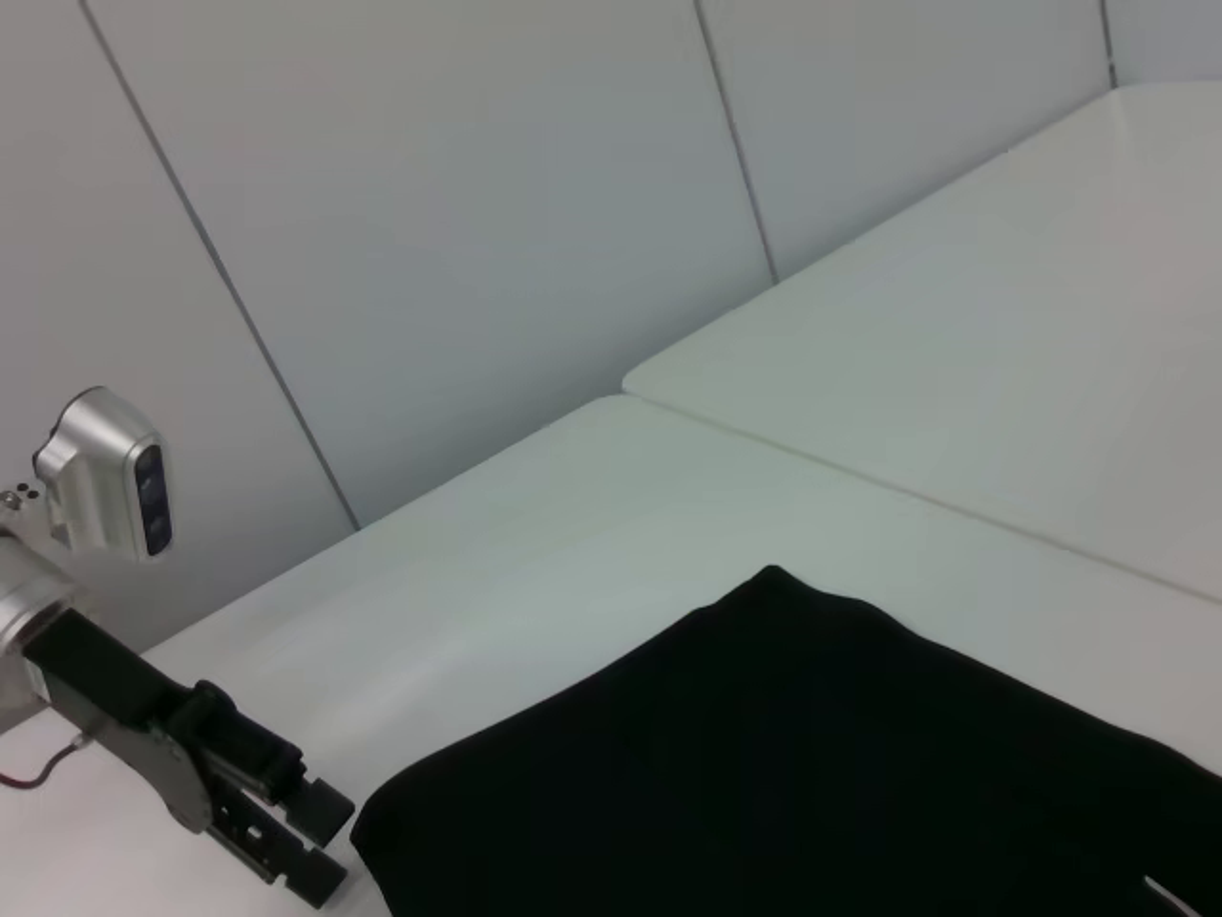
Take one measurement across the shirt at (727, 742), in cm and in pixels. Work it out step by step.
True size ~ 29.3 cm
Endpoints: (459, 742), (1156, 742)
Size in pixels = 1156 - 459 = 697 px
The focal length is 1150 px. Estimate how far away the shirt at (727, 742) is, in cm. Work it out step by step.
Depth = focal length * true size / size in pixels = 1150 * 29.3 / 697 = 48.3 cm
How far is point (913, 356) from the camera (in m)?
0.73
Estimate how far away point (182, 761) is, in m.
0.47
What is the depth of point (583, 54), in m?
0.82
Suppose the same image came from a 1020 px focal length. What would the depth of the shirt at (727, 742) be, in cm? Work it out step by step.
Depth = focal length * true size / size in pixels = 1020 * 29.3 / 697 = 42.9 cm
